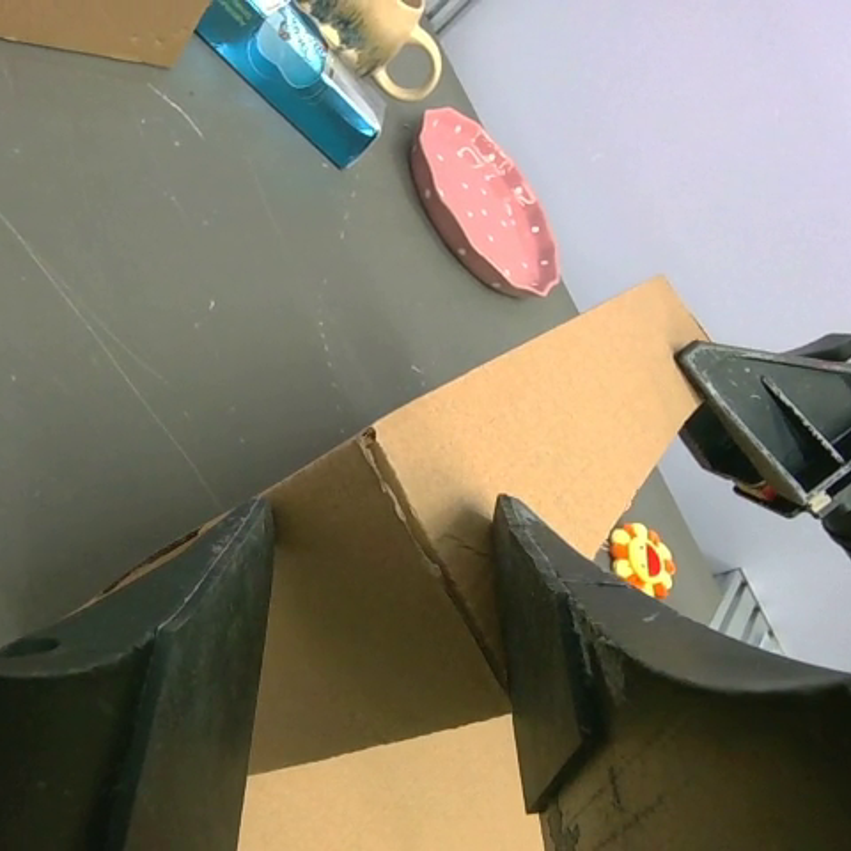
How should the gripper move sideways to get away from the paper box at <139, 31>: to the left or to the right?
Right
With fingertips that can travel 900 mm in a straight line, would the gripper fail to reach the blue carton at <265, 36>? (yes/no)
No
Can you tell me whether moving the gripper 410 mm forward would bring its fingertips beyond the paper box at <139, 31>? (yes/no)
Yes
